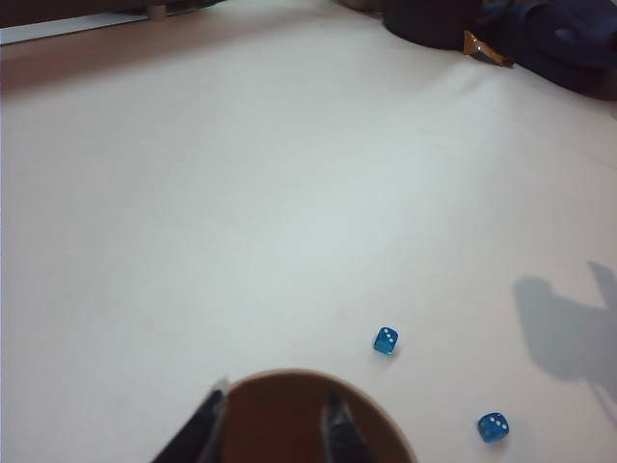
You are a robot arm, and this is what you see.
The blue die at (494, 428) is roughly 0.016 m across.
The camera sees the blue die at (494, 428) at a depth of 0.236 m.
